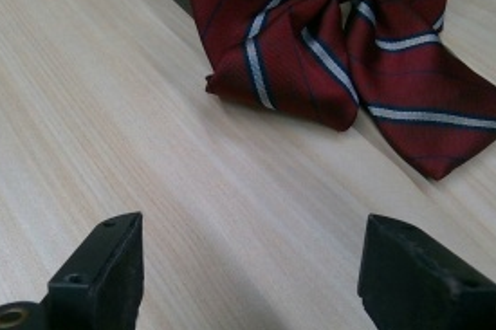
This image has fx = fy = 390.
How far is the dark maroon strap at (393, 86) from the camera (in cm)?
17.4
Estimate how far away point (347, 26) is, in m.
0.171
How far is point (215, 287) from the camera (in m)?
0.152
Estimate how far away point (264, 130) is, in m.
0.177
